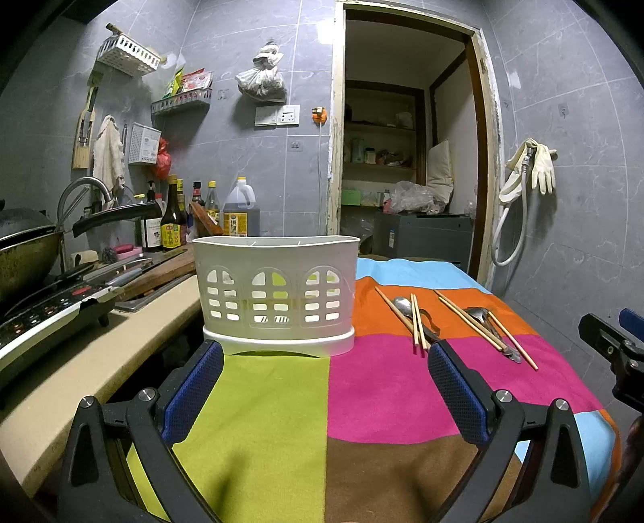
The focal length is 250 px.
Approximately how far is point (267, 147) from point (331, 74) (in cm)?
40.2

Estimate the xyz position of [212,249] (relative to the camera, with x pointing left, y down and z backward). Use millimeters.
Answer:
(113, -23, -234)

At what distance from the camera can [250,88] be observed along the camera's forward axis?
682mm

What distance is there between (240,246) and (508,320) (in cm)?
43.2

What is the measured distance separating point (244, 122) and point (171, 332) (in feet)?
2.753

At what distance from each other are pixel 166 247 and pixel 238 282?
0.664 metres

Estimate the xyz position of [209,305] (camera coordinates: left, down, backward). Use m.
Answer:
(0.127, 0.038, -0.255)

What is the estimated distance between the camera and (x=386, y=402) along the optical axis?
0.644 feet

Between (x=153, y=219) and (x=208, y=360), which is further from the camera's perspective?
(x=153, y=219)

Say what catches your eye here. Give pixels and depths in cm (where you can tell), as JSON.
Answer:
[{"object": "counter", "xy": [101, 350]}, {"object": "wok", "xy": [24, 250]}, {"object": "induction cooker", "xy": [48, 318]}, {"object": "patchwork cloth", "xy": [382, 386], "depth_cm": 21.7}, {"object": "white slotted utensil holder", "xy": [277, 294], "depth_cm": 24.8}]

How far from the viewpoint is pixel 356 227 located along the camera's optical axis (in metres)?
2.133

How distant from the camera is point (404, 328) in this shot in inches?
13.23

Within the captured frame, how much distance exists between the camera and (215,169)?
852 mm

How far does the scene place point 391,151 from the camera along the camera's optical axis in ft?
6.582

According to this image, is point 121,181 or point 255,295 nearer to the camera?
point 255,295

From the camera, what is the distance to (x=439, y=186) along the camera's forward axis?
5.369 feet

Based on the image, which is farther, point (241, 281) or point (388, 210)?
point (388, 210)

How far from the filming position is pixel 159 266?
0.517 metres
